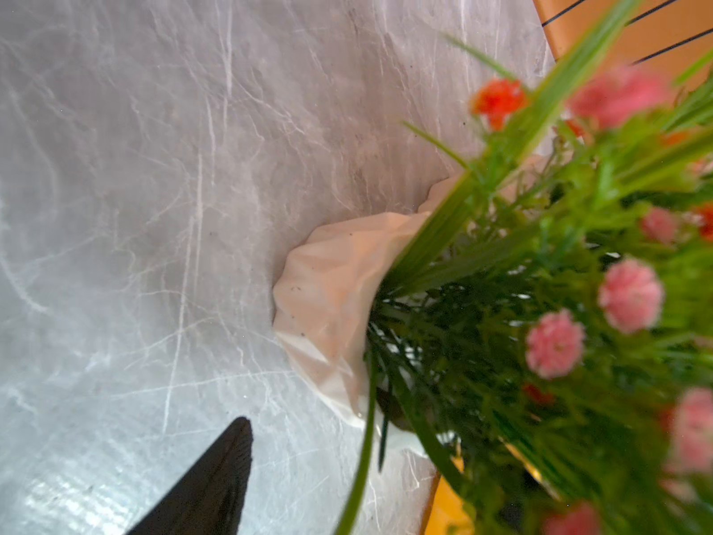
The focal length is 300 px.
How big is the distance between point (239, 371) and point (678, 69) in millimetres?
436

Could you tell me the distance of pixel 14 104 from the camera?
0.355ft

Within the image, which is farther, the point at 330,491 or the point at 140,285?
the point at 330,491

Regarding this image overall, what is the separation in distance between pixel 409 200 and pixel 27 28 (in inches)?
7.32

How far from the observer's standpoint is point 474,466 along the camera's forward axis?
0.08 meters

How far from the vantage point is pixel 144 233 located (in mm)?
129

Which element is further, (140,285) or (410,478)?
(410,478)

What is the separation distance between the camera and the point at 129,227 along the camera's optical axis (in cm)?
12.6

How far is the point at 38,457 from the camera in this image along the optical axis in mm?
115

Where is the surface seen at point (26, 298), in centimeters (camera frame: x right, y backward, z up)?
(-12.3, -11.2, -1.1)

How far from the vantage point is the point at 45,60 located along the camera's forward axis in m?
0.11

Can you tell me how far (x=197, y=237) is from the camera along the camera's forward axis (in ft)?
0.46

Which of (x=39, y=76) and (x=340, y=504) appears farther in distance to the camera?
(x=340, y=504)

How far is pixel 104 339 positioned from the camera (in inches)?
4.86

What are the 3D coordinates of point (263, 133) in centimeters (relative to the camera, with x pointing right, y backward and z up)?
(-4.8, -15.2, 6.4)

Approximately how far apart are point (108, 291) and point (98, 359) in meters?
0.03

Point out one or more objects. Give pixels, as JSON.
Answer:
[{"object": "pot", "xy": [332, 315]}]

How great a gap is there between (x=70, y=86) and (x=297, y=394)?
0.16 meters
